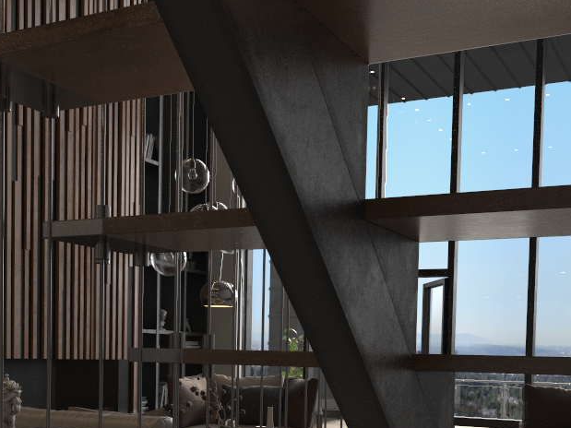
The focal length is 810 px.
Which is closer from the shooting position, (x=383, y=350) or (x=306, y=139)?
(x=306, y=139)

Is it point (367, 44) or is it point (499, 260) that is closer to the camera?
point (367, 44)

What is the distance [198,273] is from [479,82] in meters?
3.79

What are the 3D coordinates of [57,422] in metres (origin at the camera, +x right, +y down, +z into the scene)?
(-1.05, 0.94, 3.64)

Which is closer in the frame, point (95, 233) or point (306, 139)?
point (306, 139)

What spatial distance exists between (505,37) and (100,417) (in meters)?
0.92

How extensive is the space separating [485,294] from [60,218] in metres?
4.35

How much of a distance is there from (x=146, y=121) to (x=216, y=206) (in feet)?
12.2

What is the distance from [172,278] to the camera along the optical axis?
9576 millimetres

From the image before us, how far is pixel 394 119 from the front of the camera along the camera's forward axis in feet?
30.8

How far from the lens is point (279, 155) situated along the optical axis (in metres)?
0.99

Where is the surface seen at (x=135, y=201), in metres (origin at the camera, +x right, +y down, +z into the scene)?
(-1.54, -0.11, 8.60)

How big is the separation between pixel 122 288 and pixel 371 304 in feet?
24.0

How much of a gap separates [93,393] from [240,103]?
7.56 metres

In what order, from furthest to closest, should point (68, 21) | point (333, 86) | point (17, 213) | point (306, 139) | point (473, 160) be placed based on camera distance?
1. point (473, 160)
2. point (17, 213)
3. point (68, 21)
4. point (333, 86)
5. point (306, 139)

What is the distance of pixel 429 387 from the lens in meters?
1.43

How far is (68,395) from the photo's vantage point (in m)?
7.96

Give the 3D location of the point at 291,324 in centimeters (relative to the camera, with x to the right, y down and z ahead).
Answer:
(6, 129, 959)

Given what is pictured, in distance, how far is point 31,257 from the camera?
7.26 meters

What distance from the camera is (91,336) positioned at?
25.6 feet

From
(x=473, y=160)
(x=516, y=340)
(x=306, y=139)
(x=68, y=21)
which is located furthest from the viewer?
(x=473, y=160)

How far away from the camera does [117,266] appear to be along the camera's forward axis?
826 cm

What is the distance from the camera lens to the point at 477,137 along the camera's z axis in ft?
29.1
